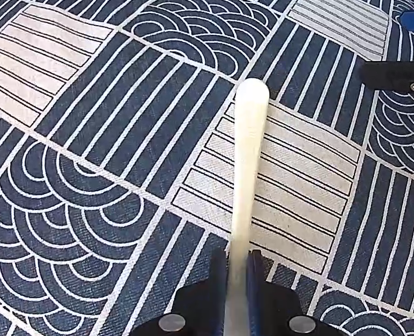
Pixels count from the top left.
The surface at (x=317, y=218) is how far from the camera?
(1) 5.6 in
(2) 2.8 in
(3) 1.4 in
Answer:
1
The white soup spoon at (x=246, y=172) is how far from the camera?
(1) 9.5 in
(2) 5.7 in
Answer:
2
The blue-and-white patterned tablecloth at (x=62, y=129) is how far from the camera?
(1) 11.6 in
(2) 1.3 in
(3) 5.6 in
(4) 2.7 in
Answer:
3
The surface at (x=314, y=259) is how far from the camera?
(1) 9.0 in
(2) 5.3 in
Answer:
2
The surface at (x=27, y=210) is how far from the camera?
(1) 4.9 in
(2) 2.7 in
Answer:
1
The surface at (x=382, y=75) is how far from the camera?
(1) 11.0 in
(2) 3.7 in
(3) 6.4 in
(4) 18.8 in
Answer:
3
